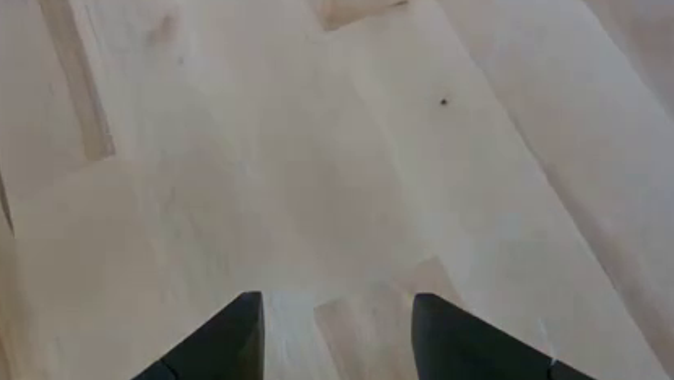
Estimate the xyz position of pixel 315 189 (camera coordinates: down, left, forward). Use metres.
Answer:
(0.000, 0.008, 0.178)

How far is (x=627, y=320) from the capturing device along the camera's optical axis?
16.1 cm

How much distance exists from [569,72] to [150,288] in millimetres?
161

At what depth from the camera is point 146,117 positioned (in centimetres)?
19.0

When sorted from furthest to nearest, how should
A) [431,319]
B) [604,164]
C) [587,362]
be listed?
[604,164], [587,362], [431,319]

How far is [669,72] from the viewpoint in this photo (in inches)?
7.46

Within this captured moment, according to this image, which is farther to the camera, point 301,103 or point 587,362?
point 301,103

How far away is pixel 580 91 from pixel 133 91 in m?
0.159

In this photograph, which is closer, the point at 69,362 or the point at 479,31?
the point at 69,362

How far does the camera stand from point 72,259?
172 millimetres

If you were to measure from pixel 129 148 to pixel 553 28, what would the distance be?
158mm

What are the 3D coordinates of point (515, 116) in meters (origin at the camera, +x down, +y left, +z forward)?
(-0.025, -0.060, 0.186)

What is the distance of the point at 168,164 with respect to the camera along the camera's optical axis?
0.183 metres

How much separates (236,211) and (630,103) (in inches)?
5.40

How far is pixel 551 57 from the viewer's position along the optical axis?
193mm

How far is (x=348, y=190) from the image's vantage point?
7.00 inches

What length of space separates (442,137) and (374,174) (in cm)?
2.7

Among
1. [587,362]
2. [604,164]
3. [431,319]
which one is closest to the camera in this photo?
[431,319]

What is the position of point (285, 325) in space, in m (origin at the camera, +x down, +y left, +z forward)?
(0.043, 0.017, 0.162)

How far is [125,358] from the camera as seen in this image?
0.524 feet

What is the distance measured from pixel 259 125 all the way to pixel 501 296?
3.88 inches

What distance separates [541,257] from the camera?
168 millimetres

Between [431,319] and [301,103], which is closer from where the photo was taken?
[431,319]
